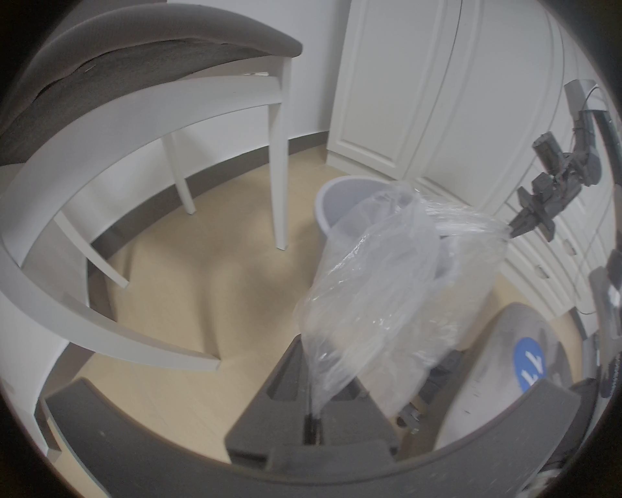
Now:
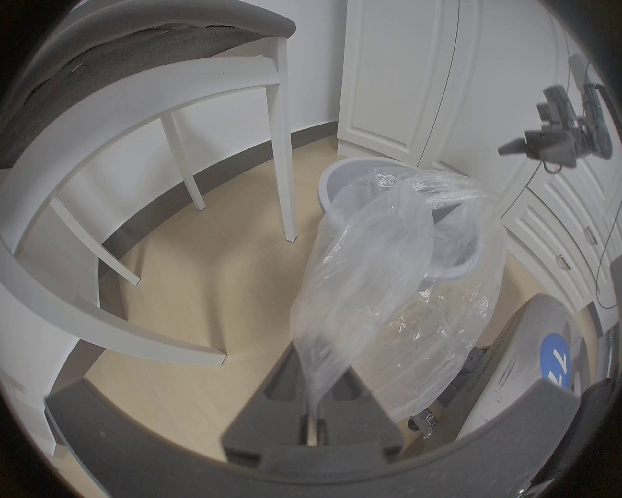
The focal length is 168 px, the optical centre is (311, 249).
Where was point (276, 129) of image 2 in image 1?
[275, 144]
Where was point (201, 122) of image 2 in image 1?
[197, 126]
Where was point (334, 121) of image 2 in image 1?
[324, 131]
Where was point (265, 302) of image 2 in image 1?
[257, 308]
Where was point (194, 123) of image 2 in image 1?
[189, 126]
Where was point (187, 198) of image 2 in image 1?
[177, 201]
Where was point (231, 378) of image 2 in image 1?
[226, 383]
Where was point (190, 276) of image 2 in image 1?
[181, 282]
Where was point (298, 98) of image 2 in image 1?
[292, 107]
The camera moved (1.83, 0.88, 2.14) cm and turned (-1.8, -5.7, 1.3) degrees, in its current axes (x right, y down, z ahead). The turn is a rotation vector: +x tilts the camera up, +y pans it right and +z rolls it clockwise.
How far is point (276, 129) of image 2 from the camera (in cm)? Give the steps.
Match in image 1: (275, 144)
Lens distortion: too large to triangulate
Depth by eye ≈ 22.5 cm
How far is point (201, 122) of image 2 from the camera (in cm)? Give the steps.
Match in image 1: (197, 126)
Lens distortion: too large to triangulate
Depth by eye ≈ 42.1 cm
